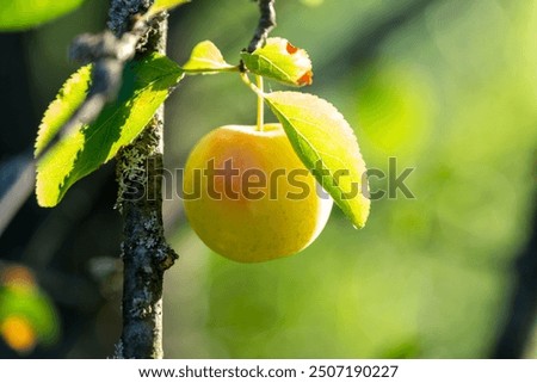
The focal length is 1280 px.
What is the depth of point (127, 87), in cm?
31.3
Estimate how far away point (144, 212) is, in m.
0.321
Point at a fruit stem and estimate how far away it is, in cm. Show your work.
Position in the image: (260, 104)
Opposite edges: (258, 75), (261, 130)
Size in pixels = √((261 − 258)² + (130 − 75)²) = 55 px
Real size ≈ 1.5 cm
Distance from the camera = focal length × real size ÷ size in pixels = 1280 × 1.5 ÷ 55 = 34.9 cm
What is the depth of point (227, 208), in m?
0.341
